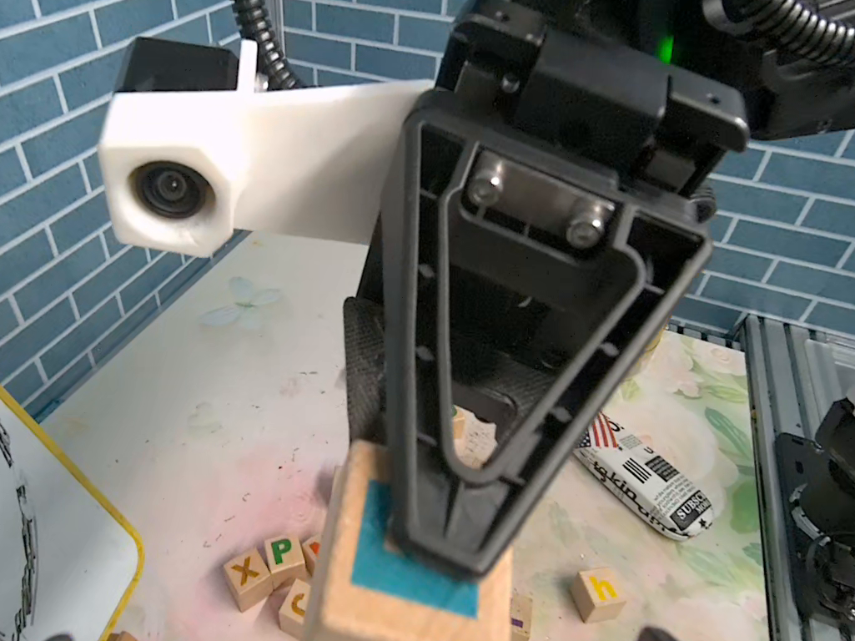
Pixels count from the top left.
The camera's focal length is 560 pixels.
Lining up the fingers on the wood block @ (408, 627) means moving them 0.8 cm right and 1.1 cm up.
